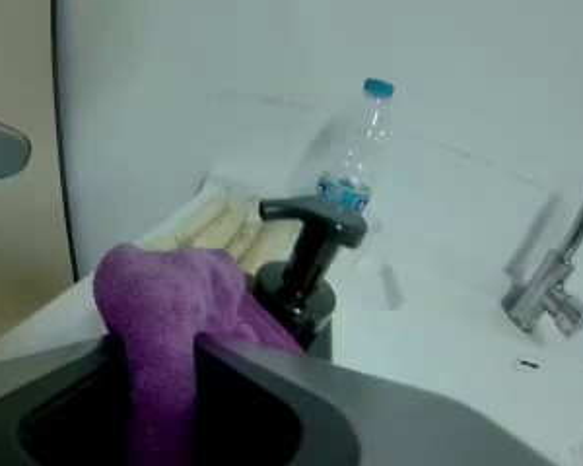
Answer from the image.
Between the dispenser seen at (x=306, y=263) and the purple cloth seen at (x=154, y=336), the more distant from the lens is the dispenser.
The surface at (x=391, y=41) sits 34.4 centimeters from the camera.
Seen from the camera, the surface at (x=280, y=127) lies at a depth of 39.6 centimeters.
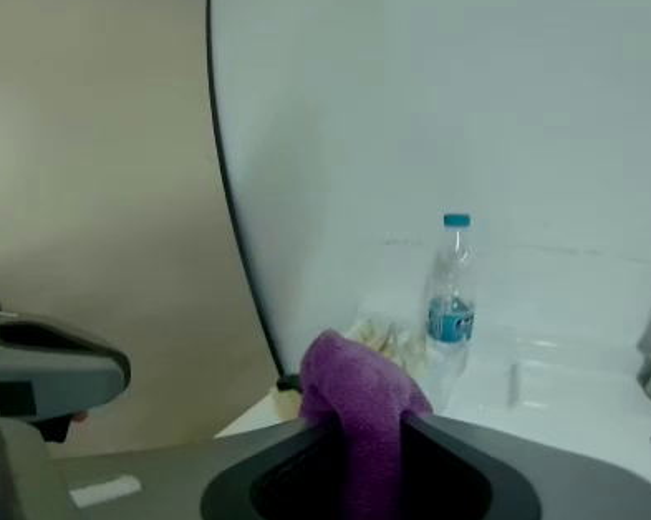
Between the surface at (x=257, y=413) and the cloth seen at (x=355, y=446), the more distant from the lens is the surface at (x=257, y=413).
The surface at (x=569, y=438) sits 15.5 centimeters from the camera.
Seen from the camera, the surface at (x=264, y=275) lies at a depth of 62.2 centimeters.
